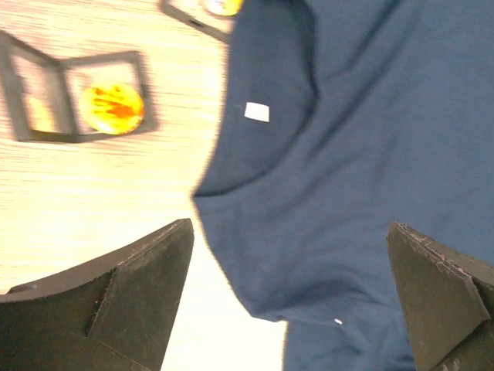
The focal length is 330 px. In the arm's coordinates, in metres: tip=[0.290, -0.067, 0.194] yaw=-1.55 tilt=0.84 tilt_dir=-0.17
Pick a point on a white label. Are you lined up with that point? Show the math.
White label: pixel (257, 111)
Spot straight below the gripper: (251, 196)
Gap right in the image ≈ 0.006 m
Gap up in the image ≈ 0.081 m
Image right, in the arm's axes = (cos(yaw), sin(yaw)) = (cos(-1.55), sin(-1.55)) = (0.021, -1.000)
Image up, in the arm's axes = (-sin(yaw), cos(yaw)) = (1.000, 0.021)
Move = gap right × image right + gap up × image up = 0.006 × (0.021, -1.000) + 0.081 × (1.000, 0.021) = (0.081, -0.004) m
New position = tip + move = (0.290, -0.067) + (0.081, -0.004) = (0.371, -0.071) m
Length of the move = √(0.081² + (-0.004)²) = 0.081 m
Lined up (within 0.02 m)? 0.081 ≥ 0.02, so no
